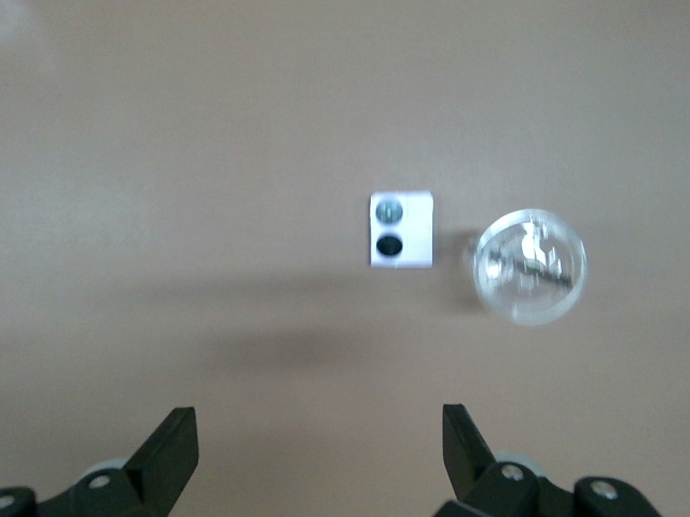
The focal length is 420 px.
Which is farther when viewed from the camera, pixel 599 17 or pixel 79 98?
pixel 79 98

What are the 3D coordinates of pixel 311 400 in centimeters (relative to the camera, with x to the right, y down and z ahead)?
(-4.7, 18.0, 53.5)

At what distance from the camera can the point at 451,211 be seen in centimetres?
50.1

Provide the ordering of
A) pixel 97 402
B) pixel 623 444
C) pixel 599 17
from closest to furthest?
pixel 599 17 < pixel 623 444 < pixel 97 402

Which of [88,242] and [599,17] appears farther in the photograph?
[88,242]

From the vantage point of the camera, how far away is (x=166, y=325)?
1.779 ft

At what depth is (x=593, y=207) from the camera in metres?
0.487

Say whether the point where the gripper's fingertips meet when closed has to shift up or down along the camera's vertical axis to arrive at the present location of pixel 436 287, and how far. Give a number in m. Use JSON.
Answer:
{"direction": "up", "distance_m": 0.027}

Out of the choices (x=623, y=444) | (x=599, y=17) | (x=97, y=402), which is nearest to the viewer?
(x=599, y=17)

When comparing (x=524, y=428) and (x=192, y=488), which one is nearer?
(x=524, y=428)

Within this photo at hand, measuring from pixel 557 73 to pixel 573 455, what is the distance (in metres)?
0.461

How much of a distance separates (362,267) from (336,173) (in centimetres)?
11.9

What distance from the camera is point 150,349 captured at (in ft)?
1.793

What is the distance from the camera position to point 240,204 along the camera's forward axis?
52.1 cm

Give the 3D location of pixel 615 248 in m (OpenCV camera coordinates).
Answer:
(0.316, -0.014, 0.489)

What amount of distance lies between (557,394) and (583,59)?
398 millimetres

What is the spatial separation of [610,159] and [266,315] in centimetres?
45.2

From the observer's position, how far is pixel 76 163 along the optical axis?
0.534 metres

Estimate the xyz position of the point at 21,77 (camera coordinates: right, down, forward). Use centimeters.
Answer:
(-41.9, -23.5, 53.0)

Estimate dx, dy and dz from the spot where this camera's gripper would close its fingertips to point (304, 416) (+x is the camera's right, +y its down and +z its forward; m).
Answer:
(-0.045, 0.142, 0.374)

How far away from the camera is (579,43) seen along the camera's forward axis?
0.473m

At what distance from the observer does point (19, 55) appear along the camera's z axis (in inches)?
20.80

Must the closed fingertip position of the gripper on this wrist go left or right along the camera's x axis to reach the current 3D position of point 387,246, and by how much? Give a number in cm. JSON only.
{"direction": "right", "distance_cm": 5.9}

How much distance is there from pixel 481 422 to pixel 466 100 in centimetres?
39.4

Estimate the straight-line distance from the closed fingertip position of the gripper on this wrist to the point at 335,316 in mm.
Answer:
360

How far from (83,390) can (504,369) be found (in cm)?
55.3

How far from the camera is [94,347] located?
0.552 m
